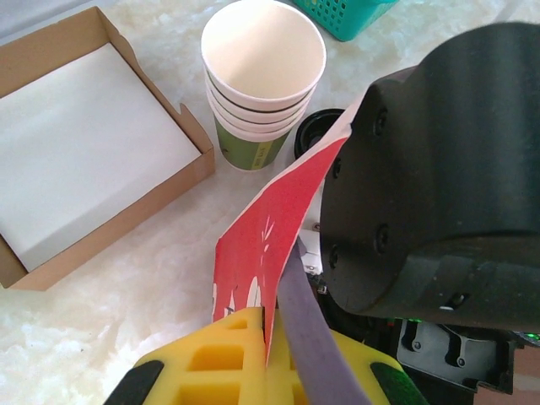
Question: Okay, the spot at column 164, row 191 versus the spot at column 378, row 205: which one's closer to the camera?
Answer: The spot at column 378, row 205.

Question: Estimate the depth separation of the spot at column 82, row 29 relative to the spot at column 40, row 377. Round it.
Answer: 6 cm.

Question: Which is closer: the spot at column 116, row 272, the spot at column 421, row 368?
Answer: The spot at column 421, row 368.

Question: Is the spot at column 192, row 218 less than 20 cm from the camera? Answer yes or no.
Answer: No.

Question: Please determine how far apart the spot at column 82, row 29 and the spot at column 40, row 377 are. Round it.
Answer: 35 cm.

